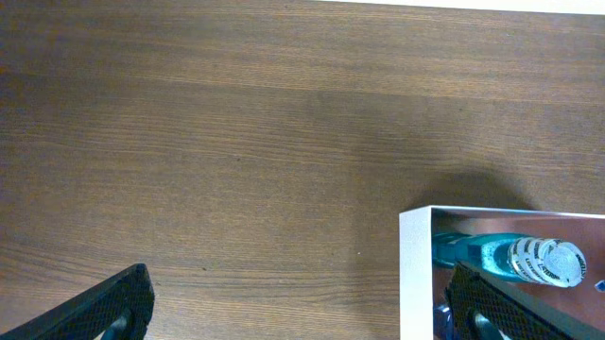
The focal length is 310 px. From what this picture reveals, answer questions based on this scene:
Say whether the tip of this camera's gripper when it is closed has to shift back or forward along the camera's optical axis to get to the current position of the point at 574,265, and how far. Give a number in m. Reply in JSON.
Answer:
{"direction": "forward", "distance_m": 0.107}

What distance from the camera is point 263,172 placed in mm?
400

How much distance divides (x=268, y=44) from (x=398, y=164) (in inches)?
9.87

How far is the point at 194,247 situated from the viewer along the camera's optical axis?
378 millimetres

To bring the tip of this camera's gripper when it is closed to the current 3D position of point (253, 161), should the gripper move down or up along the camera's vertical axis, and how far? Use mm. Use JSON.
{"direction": "up", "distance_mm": 45}

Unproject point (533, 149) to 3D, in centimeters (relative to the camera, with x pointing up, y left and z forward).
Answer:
(2.8, -30.8, 40.7)

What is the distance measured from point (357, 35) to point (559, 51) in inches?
11.50

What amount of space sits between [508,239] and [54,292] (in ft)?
1.60

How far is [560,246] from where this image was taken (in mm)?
205

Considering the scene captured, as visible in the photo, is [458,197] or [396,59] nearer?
[458,197]

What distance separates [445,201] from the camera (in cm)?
39.1

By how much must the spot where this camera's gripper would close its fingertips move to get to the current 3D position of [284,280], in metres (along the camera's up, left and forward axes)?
(-0.099, 0.022, 0.274)

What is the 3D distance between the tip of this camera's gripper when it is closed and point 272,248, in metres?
0.29

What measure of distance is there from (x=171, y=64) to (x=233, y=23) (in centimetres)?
10.9

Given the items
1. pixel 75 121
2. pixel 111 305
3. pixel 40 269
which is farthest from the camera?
pixel 75 121

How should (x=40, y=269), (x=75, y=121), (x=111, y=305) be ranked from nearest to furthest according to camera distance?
(x=111, y=305) → (x=40, y=269) → (x=75, y=121)

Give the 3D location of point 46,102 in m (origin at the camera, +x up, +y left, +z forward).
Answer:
(0.096, 0.359, 0.425)

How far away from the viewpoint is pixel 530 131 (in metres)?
0.41

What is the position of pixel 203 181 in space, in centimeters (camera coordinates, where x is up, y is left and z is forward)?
(-1.4, 12.9, 39.8)

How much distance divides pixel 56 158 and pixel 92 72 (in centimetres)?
13.1

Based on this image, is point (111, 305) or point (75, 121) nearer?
point (111, 305)

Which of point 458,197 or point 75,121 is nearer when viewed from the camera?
point 458,197

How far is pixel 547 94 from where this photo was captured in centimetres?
42.5

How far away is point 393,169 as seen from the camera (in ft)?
1.31

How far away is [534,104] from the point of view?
16.59 inches

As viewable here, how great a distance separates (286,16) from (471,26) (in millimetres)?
273

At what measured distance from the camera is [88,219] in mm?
386
